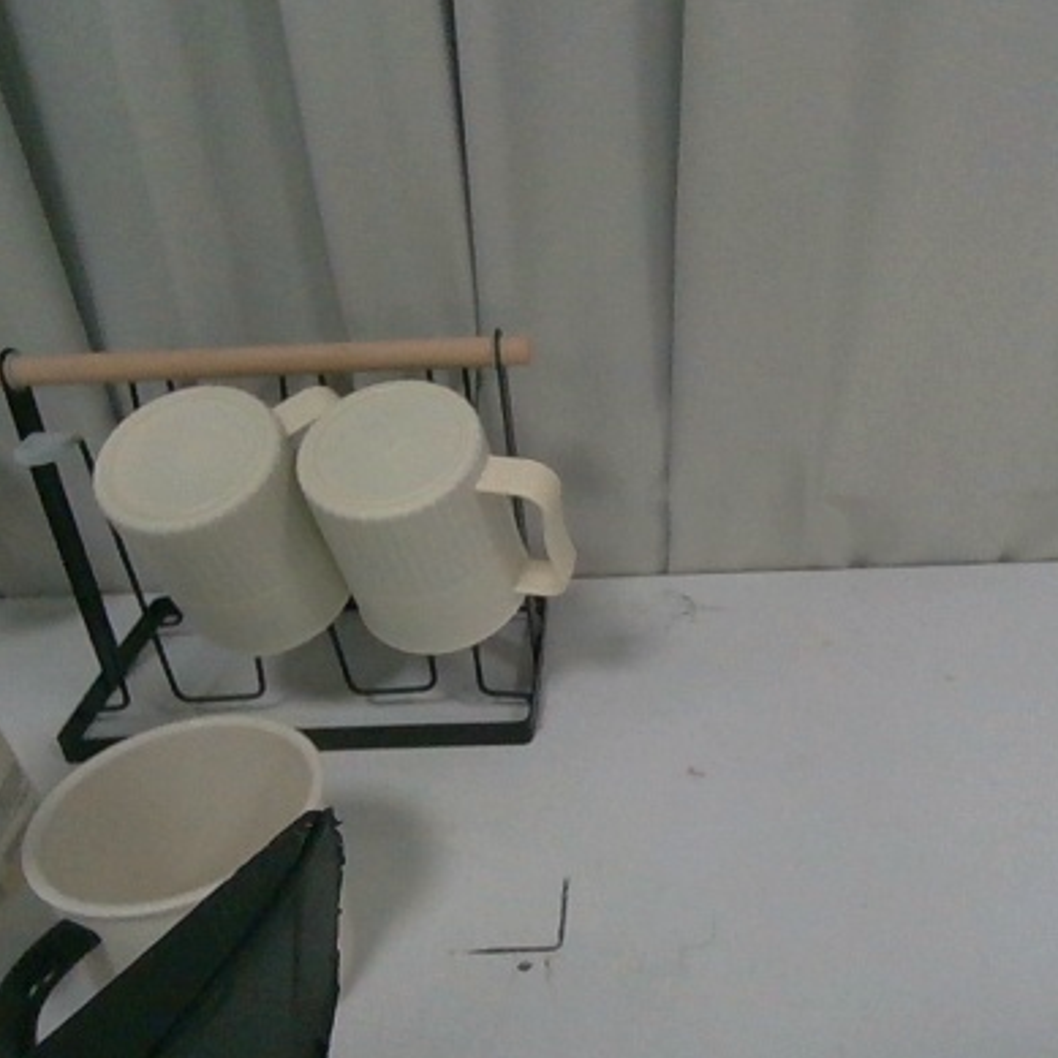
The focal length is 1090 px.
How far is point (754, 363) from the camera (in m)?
0.55
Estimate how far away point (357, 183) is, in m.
0.48
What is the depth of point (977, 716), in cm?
52.5
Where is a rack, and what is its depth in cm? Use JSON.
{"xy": [373, 684], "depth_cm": 54.0}
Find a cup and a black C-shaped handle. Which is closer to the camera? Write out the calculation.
Cup: at (406, 485), depth ≈ 41.1 cm
Black C-shaped handle: at (47, 961), depth ≈ 31.6 cm
Comparison: 31.6 < 41.1
Closer: black C-shaped handle
